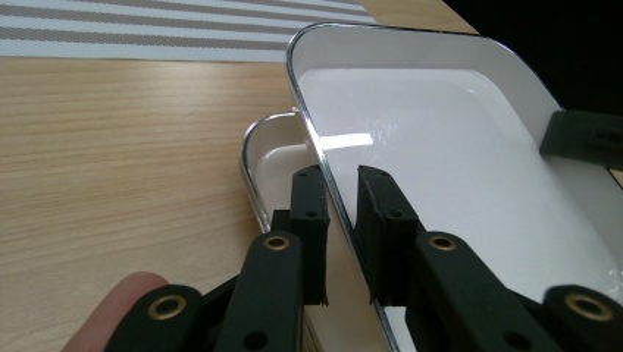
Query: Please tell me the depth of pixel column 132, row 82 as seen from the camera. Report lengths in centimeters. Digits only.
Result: 17.8
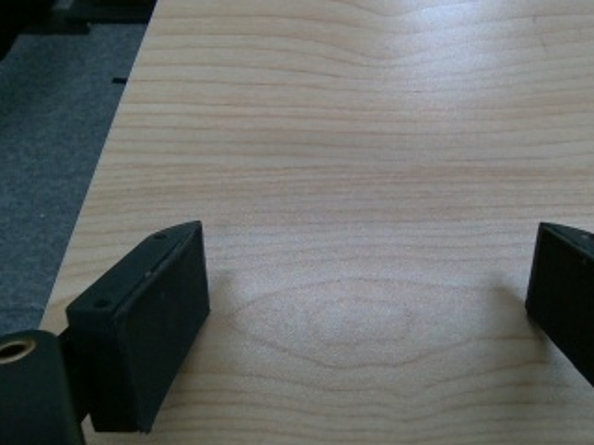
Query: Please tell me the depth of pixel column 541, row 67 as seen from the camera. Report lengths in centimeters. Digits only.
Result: 13.6
